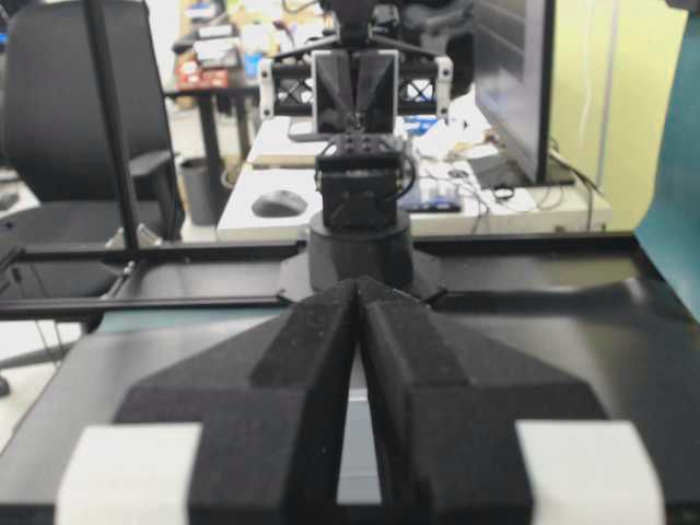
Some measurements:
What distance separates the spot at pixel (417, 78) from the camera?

23.6 inches.

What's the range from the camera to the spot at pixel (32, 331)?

89.7 inches.

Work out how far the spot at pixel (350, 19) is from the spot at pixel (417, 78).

3.0 inches.

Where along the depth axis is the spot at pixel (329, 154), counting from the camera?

28.1 inches.

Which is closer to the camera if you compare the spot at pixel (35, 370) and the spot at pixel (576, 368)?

The spot at pixel (576, 368).

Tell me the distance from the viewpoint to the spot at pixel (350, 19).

22.2 inches.

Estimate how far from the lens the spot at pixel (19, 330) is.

89.5 inches.

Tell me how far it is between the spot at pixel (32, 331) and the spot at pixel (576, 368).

79.7 inches.

